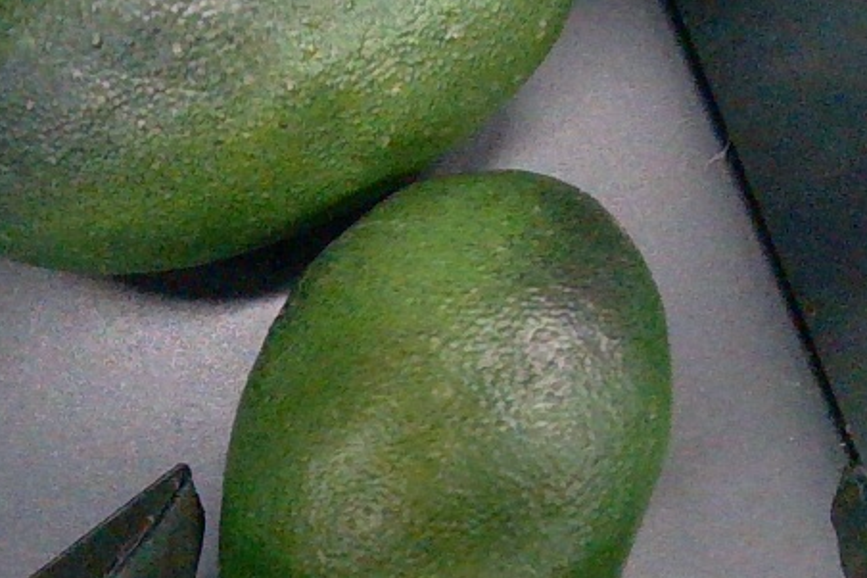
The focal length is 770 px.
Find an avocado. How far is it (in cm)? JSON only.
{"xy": [447, 481], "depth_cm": 8.6}
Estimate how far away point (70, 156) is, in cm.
8.8
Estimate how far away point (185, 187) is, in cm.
9.2
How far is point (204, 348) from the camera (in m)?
0.127
